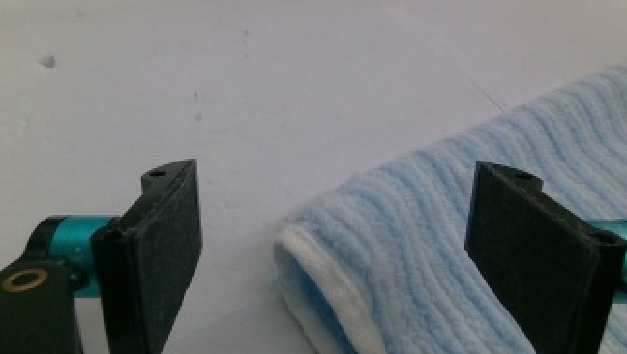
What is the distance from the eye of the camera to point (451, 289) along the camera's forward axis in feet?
0.459

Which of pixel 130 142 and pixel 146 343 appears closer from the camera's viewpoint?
pixel 146 343

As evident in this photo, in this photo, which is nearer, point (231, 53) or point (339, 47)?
point (231, 53)

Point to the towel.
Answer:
[461,260]

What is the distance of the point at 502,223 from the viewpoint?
0.091 metres

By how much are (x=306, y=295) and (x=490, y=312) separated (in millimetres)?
62

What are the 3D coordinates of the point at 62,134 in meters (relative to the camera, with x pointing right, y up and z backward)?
(-0.082, 0.014, -0.133)

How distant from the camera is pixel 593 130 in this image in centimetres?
22.3

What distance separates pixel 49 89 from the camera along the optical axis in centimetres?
14.2

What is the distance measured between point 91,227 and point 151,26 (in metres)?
0.135

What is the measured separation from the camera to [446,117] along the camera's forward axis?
0.201m

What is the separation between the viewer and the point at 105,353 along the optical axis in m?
0.099

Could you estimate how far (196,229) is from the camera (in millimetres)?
93

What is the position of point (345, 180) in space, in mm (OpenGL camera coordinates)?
(12, -1, -156)

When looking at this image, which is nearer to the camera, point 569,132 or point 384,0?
point 569,132

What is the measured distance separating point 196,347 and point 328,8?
7.48 inches

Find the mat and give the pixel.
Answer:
[475,219]

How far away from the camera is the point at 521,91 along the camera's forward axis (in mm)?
237

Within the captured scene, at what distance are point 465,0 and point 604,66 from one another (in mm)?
104
